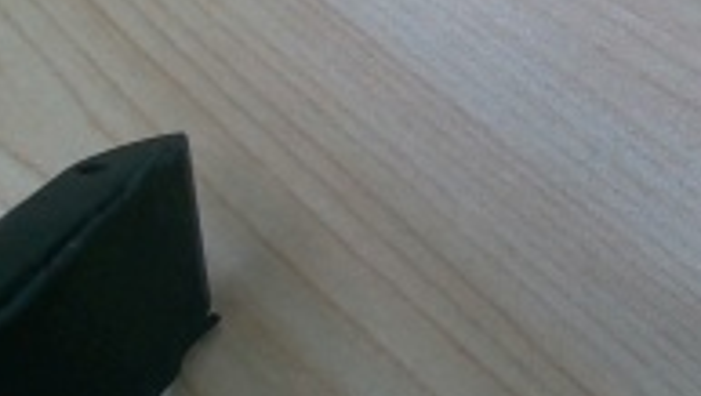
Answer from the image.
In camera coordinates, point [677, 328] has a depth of 9cm.
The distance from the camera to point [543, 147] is 10cm.
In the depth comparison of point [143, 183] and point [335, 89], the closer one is point [143, 183].
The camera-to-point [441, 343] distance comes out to 10cm.
